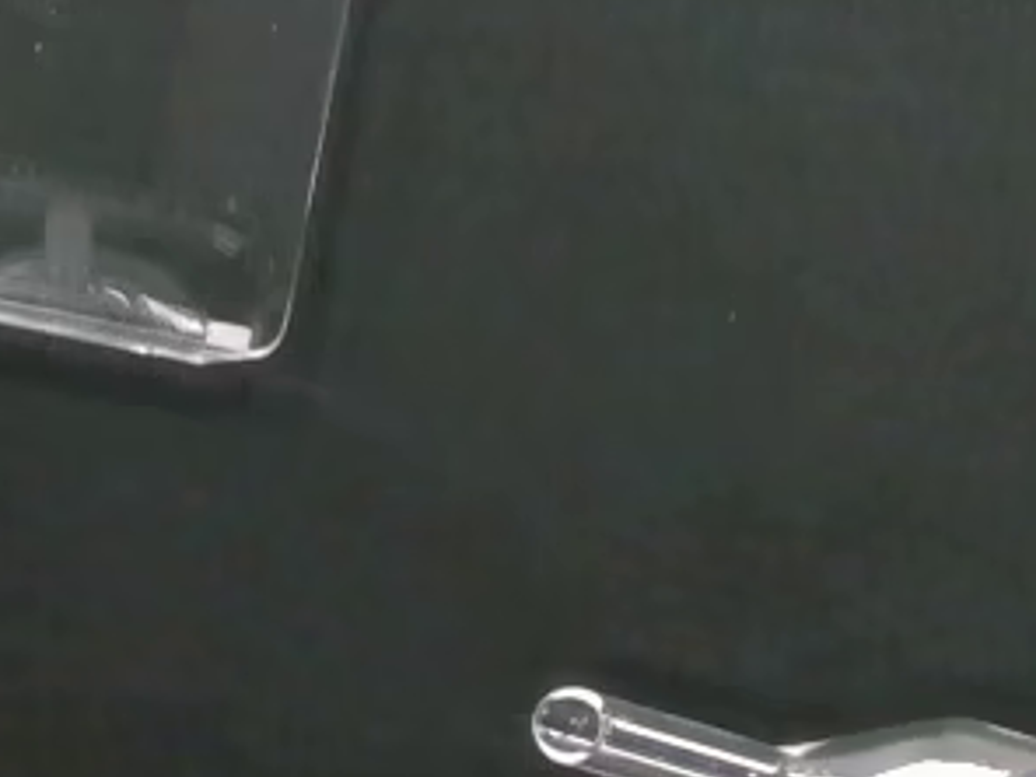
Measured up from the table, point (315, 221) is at 0.000 m.
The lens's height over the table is 0.331 m.
